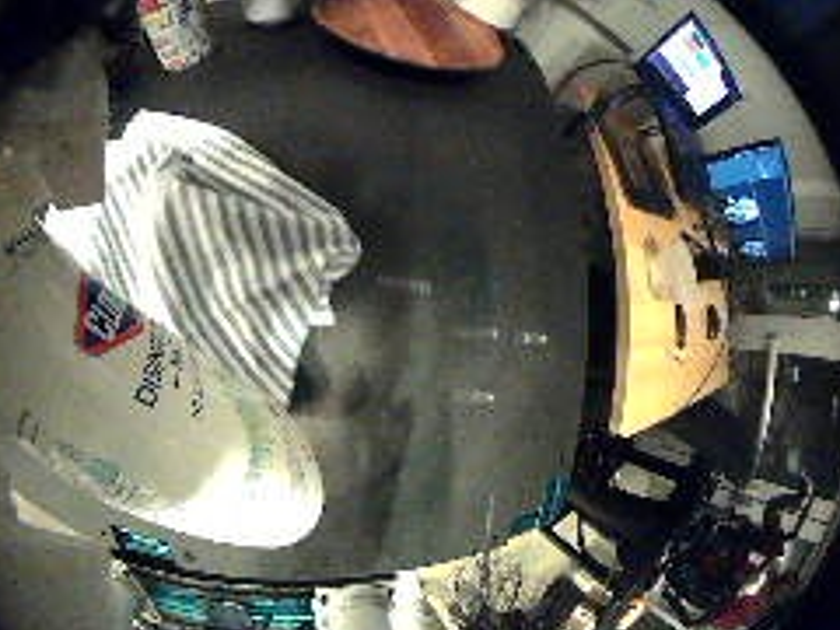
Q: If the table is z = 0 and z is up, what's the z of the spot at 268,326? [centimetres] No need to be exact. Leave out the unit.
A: 4
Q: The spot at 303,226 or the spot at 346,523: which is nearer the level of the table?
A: spot at 346,523
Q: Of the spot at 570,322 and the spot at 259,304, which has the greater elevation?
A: spot at 259,304
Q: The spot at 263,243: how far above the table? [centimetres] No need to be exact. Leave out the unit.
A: 6
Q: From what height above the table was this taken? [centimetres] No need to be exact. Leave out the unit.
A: 23
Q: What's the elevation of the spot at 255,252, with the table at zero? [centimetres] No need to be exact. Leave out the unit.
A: 6
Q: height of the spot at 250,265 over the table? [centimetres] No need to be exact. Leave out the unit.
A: 5
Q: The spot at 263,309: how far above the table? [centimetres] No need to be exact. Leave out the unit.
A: 4
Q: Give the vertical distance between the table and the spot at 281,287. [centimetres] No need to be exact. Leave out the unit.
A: 5
